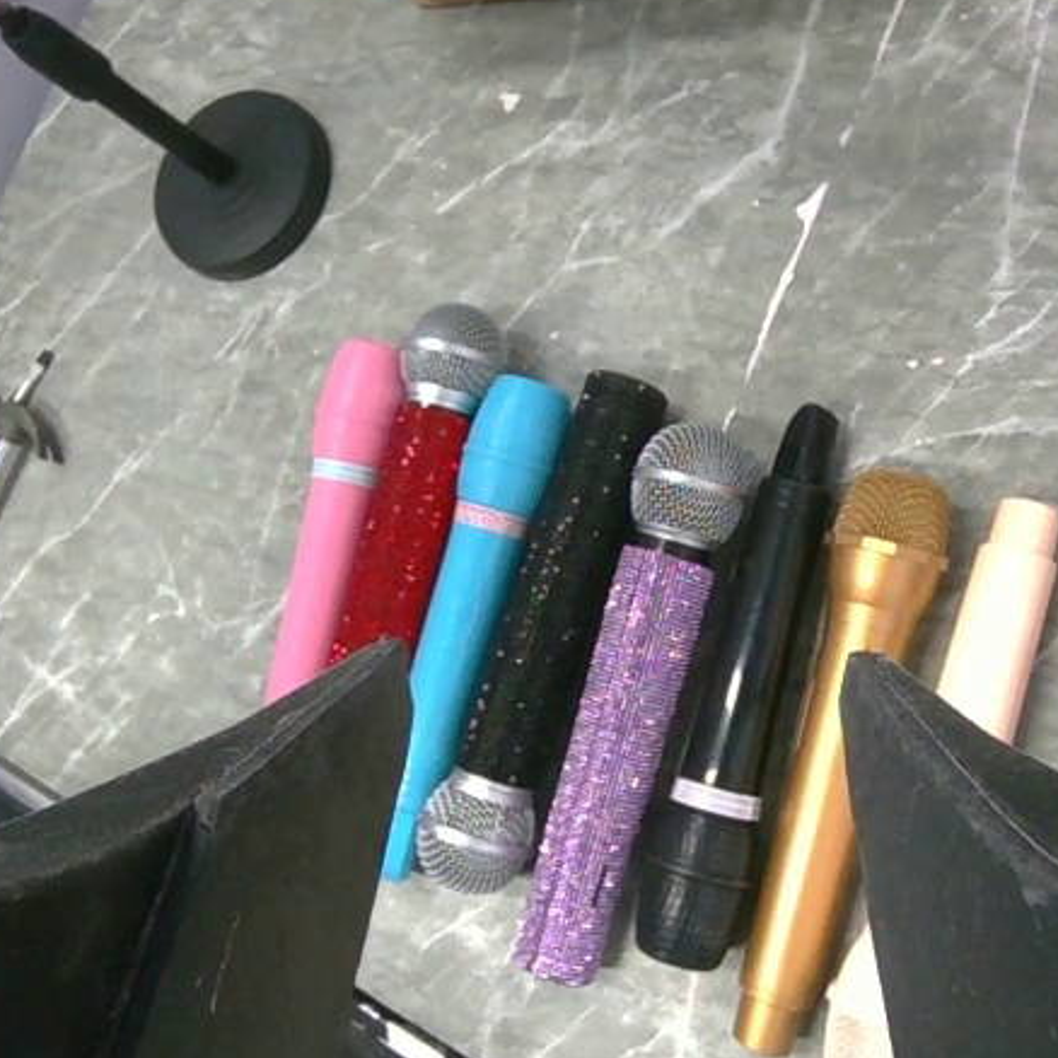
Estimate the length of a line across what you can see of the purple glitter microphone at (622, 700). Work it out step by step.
True span: about 23.7 cm
Edge pixels: (533, 971), (713, 428)
Span in the image = sqrt((713 - 533)^2 + (971 - 428)^2) = 572 px
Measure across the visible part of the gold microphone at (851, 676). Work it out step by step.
True span: about 23.2 cm
Edge pixels: (746, 1044), (910, 475)
Span in the image = sqrt((910 - 746)^2 + (1044 - 475)^2) = 592 px
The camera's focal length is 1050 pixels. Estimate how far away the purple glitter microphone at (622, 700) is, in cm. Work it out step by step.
Depth = focal length * true span / span in the image = 1050 * 23.7 / 572 = 43.5 cm
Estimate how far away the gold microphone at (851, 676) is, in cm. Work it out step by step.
Depth = focal length * true span / span in the image = 1050 * 23.2 / 592 = 41.1 cm
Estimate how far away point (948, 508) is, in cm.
41.8
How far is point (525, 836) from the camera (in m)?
0.45
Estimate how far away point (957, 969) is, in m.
0.09
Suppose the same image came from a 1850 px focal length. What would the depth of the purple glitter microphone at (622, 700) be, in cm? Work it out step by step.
Depth = focal length * true span / span in the image = 1850 * 23.7 / 572 = 76.7 cm
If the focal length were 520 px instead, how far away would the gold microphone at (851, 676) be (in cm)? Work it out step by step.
Depth = focal length * true span / span in the image = 520 * 23.2 / 592 = 20.4 cm
